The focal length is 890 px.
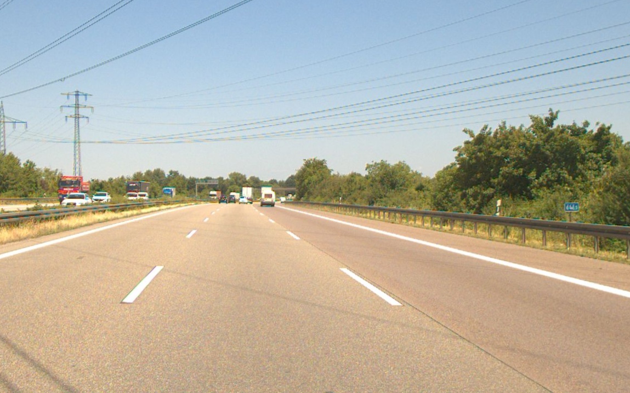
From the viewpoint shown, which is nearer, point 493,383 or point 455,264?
point 493,383

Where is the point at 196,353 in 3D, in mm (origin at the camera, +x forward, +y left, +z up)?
(8598, 1156, -1465)

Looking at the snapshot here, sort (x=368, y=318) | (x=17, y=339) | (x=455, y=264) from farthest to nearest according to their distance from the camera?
(x=455, y=264), (x=368, y=318), (x=17, y=339)

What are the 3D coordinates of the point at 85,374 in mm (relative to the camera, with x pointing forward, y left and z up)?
(7334, 1924, -1428)

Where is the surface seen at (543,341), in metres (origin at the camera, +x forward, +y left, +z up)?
(9.65, -2.43, -1.47)

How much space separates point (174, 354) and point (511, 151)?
4040 cm

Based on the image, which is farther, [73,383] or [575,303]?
[575,303]

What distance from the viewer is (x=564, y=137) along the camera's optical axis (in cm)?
4419

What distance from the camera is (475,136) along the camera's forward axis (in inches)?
1955

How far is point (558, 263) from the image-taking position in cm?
2101

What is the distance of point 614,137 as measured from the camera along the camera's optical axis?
46211 mm

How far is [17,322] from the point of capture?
10.4 m

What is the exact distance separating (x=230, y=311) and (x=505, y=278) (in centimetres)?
703

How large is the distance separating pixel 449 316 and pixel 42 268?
9600mm

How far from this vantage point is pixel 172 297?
12.9 metres

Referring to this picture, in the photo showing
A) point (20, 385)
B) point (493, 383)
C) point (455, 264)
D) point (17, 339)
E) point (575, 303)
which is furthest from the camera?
point (455, 264)

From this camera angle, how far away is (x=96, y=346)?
8787mm

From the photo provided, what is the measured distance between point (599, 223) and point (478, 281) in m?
14.1

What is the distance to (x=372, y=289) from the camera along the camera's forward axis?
14558 mm

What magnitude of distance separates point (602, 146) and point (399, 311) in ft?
118

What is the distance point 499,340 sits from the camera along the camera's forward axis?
382 inches

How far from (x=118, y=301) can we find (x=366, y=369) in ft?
17.8

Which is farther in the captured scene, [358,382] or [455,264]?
[455,264]
